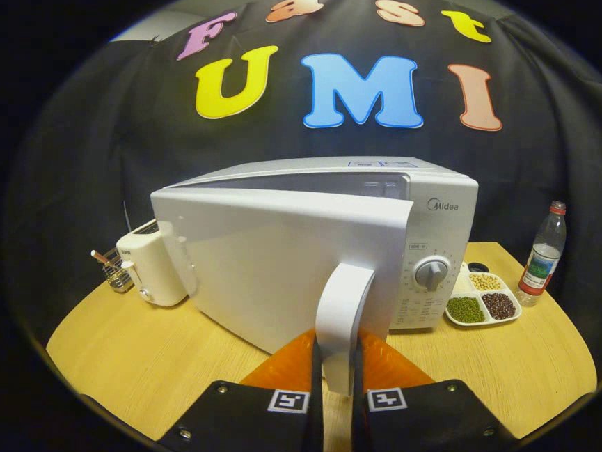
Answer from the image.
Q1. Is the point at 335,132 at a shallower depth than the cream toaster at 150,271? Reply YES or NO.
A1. NO

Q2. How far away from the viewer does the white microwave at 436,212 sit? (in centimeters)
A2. about 17.6 cm

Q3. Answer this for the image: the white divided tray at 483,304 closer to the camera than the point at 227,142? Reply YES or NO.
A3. YES

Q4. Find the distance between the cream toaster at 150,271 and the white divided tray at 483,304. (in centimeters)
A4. about 57.5 cm

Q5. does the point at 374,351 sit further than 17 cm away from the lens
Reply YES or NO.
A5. NO

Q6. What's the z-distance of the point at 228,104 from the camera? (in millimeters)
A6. about 617 mm

